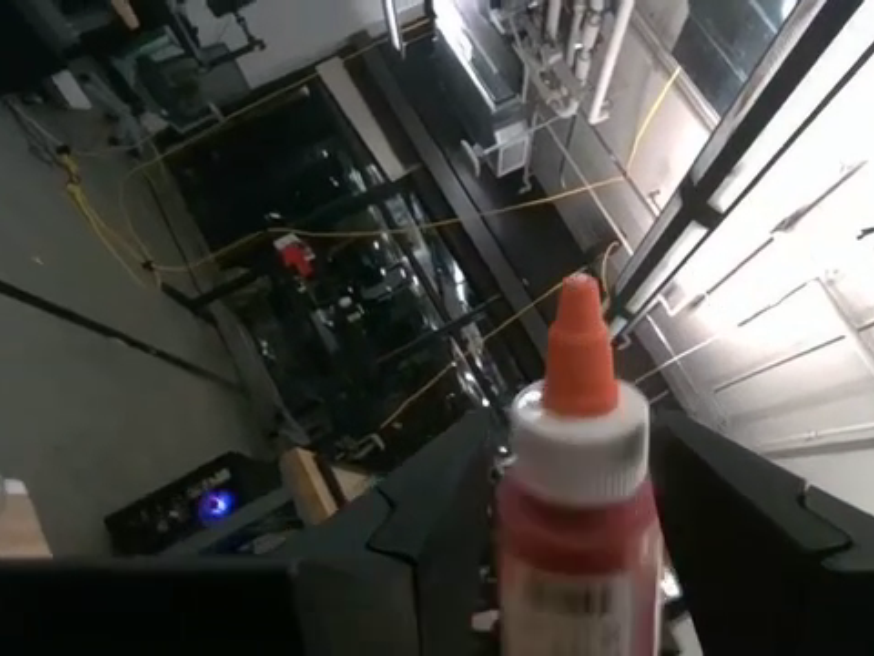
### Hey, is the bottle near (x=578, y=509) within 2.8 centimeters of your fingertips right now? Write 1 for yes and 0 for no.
1

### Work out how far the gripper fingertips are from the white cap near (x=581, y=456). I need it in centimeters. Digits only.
0.4

